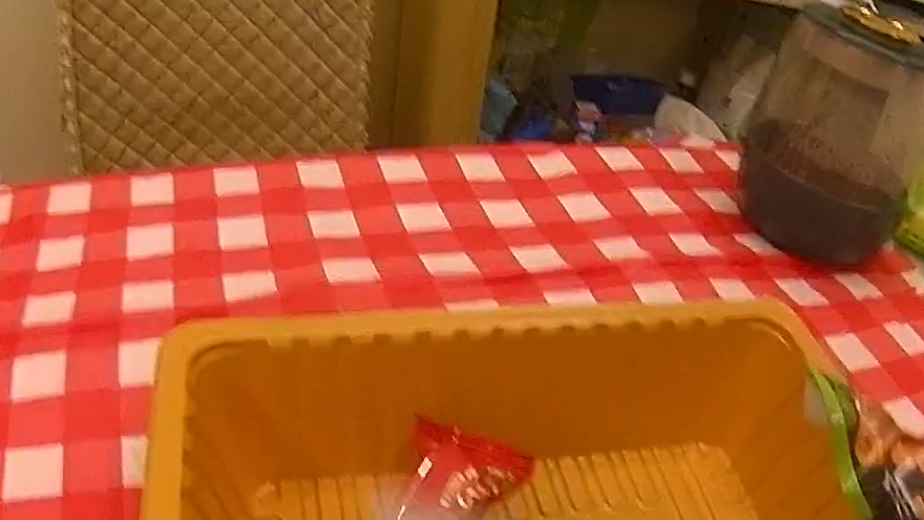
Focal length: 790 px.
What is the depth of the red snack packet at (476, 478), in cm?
29.1
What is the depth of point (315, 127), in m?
1.058
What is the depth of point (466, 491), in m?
0.280
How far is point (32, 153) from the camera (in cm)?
119.7
